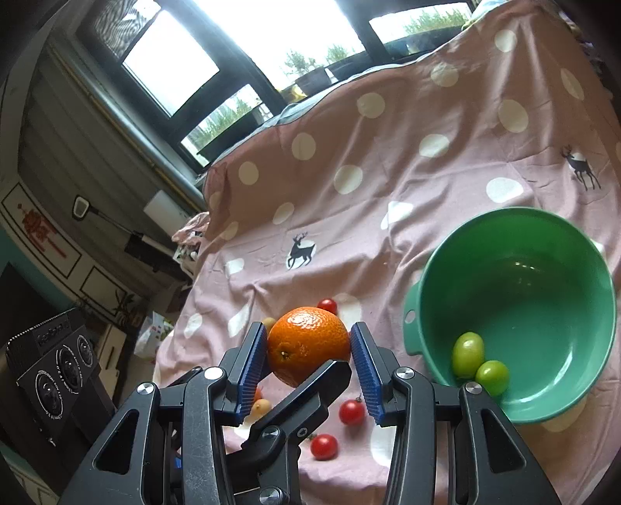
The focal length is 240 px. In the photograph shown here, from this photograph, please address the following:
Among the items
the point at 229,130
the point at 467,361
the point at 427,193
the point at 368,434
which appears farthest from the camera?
the point at 229,130

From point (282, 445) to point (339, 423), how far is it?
8.02 inches

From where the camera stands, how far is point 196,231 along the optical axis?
0.810 metres

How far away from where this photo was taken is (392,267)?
30.3 cm

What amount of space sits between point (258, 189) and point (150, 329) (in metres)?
0.831

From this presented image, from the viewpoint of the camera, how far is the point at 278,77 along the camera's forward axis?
0.954m

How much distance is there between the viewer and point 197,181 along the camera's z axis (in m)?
1.240

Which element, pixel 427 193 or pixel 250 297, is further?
pixel 250 297

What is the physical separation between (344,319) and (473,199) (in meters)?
0.278

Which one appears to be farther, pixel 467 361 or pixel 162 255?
pixel 162 255

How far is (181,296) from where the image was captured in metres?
1.583

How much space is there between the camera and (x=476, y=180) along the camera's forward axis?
0.318 meters

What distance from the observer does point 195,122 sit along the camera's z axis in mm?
1080

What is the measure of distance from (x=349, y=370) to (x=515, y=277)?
243 millimetres

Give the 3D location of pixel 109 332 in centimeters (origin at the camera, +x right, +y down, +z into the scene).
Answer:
(-175.4, 57.6, 149.7)

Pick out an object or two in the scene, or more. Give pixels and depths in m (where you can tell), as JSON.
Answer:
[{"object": "orange", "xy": [308, 343], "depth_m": 0.107}, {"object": "green bowl", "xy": [516, 232]}]

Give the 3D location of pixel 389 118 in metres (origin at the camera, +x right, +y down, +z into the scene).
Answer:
(0.177, -0.328, 0.436)

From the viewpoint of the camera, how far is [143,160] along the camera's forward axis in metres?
0.994
